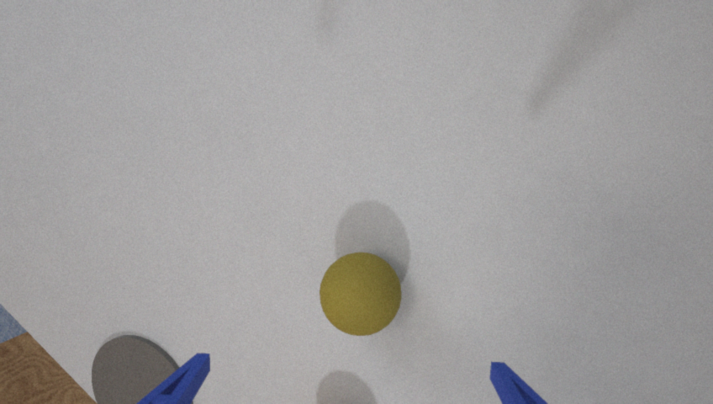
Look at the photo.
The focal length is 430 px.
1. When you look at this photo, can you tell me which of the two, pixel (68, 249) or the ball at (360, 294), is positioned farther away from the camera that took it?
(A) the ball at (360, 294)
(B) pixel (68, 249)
(B) pixel (68, 249)
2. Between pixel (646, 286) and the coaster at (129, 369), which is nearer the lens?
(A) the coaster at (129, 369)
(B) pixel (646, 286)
(B) pixel (646, 286)
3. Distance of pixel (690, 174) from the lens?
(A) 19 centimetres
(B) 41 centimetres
(A) 19 centimetres
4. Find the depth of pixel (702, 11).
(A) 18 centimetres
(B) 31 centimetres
(A) 18 centimetres
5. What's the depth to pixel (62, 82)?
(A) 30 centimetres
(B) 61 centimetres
(A) 30 centimetres
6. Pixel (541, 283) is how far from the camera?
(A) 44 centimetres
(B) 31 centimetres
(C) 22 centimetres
(C) 22 centimetres
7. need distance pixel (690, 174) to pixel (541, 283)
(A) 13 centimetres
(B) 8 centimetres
(B) 8 centimetres
